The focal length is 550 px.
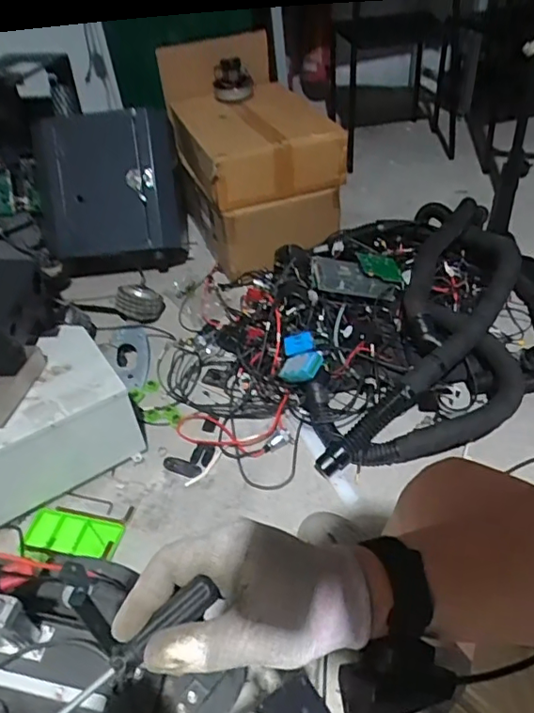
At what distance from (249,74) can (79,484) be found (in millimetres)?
1219

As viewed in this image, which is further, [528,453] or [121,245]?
[121,245]

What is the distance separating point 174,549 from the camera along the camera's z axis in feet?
1.002

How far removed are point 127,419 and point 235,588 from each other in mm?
832

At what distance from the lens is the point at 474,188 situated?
1.834m

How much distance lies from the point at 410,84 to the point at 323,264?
1.335m

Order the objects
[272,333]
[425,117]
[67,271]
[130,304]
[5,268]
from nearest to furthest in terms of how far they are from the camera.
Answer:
[5,268], [272,333], [130,304], [67,271], [425,117]

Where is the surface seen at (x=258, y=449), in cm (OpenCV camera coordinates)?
(-1.9, 19.7, 116.6)

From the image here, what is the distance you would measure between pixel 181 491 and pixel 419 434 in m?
0.492

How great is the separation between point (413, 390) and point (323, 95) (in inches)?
60.83

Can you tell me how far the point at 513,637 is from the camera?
1.194ft

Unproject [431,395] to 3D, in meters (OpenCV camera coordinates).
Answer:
(0.353, 0.084, 1.180)

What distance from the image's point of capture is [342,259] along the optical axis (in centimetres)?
141.6

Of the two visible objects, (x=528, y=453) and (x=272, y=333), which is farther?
(x=272, y=333)

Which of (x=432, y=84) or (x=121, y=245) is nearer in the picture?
(x=121, y=245)

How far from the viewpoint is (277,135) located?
1.410 m

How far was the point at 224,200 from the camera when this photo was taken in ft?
4.658

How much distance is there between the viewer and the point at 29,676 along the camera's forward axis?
73.0 centimetres

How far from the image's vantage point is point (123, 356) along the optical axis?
137.5 centimetres

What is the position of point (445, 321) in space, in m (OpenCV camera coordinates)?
(0.414, -0.082, 1.273)

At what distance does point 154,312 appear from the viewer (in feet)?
4.810

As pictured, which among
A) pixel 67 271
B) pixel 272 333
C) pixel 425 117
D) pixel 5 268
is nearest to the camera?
pixel 5 268

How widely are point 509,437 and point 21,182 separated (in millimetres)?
1590
